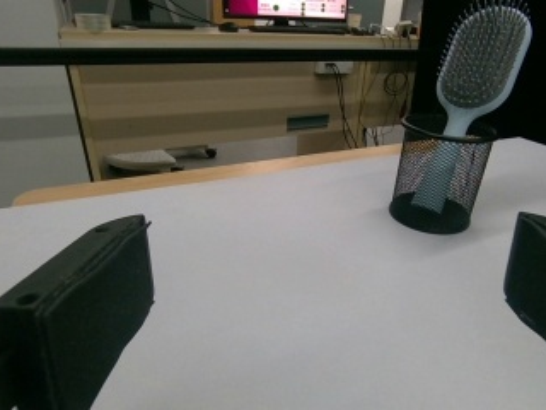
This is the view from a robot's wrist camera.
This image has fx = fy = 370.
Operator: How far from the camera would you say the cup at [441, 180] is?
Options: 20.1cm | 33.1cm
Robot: 33.1cm
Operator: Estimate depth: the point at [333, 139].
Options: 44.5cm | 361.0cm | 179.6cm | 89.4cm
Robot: 179.6cm
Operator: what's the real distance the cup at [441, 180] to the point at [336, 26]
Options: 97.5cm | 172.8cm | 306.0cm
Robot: 172.8cm
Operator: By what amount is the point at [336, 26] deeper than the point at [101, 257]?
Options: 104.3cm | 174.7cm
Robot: 174.7cm
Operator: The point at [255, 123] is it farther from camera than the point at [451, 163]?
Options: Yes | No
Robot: Yes
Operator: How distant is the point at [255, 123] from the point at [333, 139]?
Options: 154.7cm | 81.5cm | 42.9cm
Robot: 42.9cm
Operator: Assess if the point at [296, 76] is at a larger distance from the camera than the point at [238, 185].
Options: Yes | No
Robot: Yes
